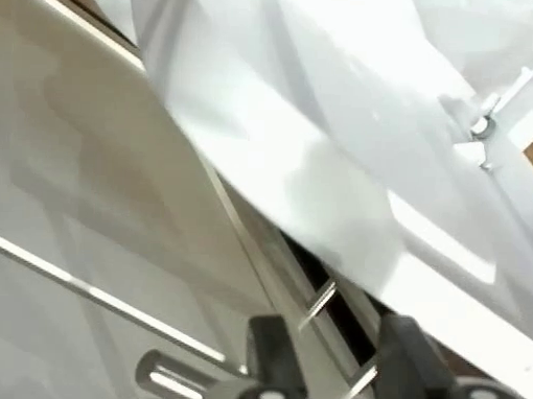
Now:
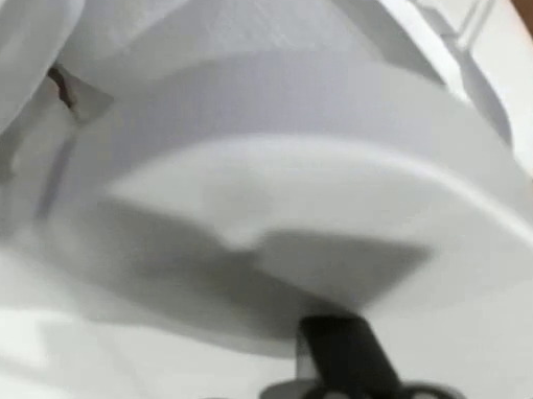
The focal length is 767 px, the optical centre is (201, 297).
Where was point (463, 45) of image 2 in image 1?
out of view
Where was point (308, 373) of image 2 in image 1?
on the gripper
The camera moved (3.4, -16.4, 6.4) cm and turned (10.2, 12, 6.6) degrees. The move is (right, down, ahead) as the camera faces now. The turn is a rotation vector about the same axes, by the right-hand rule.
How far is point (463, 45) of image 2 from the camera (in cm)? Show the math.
Match in image 1: out of view, so can't triangulate
Estimated depth ~ 36.5 cm
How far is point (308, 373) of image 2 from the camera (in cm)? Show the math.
Match in image 1: it moves with the camera, so can't triangulate
Estimated depth ~ 15.0 cm
